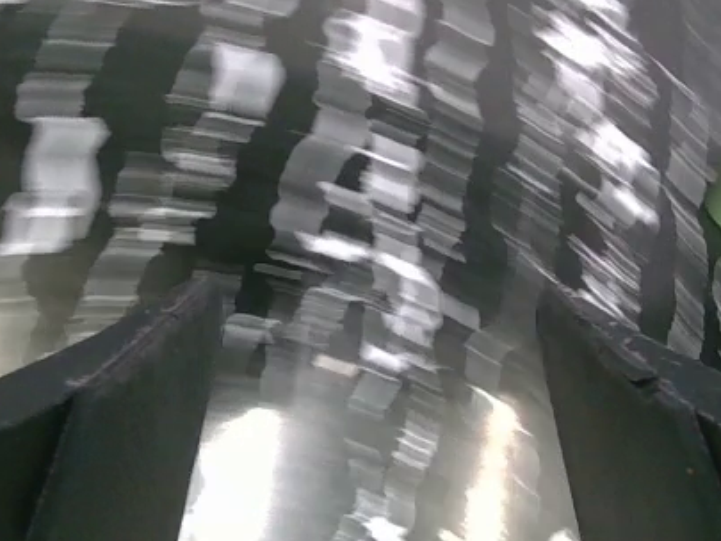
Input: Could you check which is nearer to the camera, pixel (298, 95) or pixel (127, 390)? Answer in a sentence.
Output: In the depth comparison of pixel (298, 95) and pixel (127, 390), the closer one is pixel (127, 390).
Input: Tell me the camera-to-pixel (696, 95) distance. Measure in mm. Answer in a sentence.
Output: The estimated depth of pixel (696, 95) from the camera is 347mm.
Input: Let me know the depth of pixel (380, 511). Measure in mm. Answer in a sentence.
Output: Pixel (380, 511) sits 287mm from the camera.
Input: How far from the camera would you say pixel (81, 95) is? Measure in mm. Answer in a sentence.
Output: The estimated depth of pixel (81, 95) from the camera is 259mm.
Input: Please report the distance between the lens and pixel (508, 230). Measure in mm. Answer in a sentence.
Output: Pixel (508, 230) appears at a camera distance of 310mm.
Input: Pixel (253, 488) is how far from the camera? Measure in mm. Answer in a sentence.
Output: Looking through the camera, pixel (253, 488) is about 273mm away.
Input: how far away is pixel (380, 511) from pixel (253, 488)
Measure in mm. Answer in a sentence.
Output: The straight-line distance between pixel (253, 488) and pixel (380, 511) is 53mm.
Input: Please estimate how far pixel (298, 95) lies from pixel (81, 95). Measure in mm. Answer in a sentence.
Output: The straight-line distance between pixel (298, 95) and pixel (81, 95) is 83mm.
